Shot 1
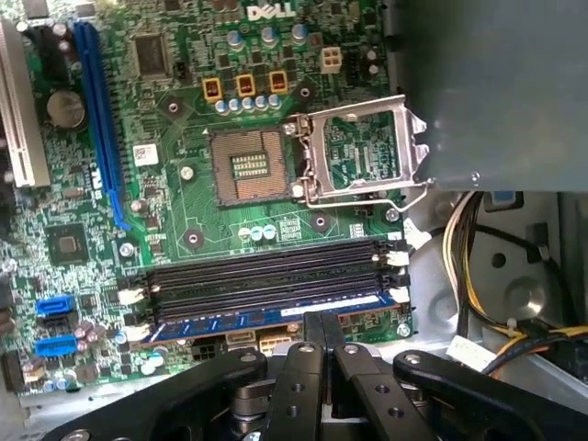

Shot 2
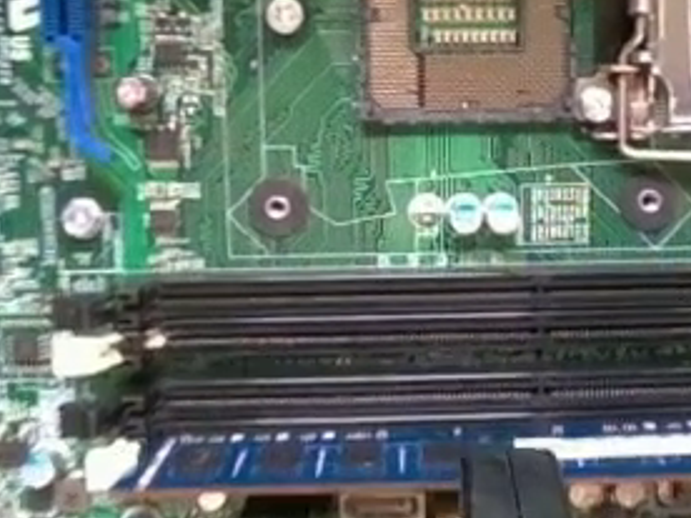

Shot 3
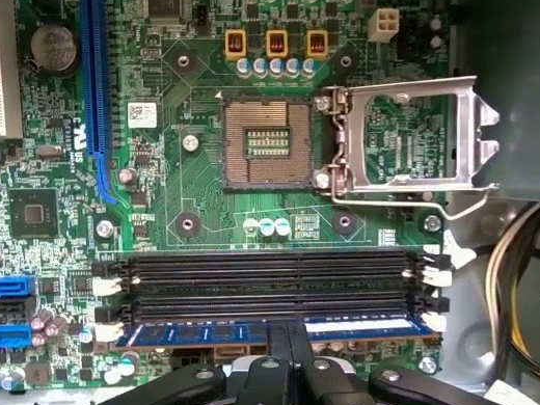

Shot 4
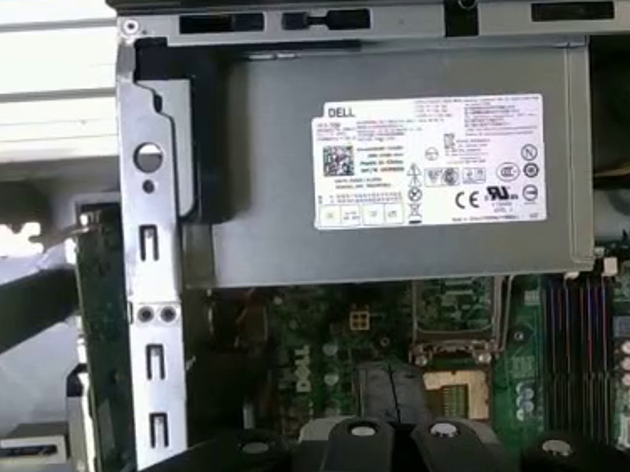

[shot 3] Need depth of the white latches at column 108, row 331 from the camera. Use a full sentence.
The z-distance from the camera to the white latches at column 108, row 331 is 0.176 m.
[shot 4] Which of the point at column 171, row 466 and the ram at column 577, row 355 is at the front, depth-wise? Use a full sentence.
Comparing how far the point at column 171, row 466 and the ram at column 577, row 355 are from the camera, the nearer is the point at column 171, row 466.
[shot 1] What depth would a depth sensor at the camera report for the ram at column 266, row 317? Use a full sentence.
The z-distance from the camera to the ram at column 266, row 317 is 0.199 m.
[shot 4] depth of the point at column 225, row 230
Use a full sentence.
The estimated depth of the point at column 225, row 230 from the camera is 0.225 m.
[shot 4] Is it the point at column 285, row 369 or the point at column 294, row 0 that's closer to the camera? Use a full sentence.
Weighing the point at column 285, row 369 against the point at column 294, row 0 for camera distance, the nearer is the point at column 294, row 0.
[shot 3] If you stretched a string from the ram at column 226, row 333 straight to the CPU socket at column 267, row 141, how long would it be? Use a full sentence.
The estimated distance from the CPU socket at column 267, row 141 to the ram at column 226, row 333 is 0.090 m.
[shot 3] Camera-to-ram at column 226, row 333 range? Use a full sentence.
From the lens, the ram at column 226, row 333 is about 0.177 m away.
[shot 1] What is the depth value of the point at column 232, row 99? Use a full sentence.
The point at column 232, row 99 lies at roughly 0.198 m from the camera.
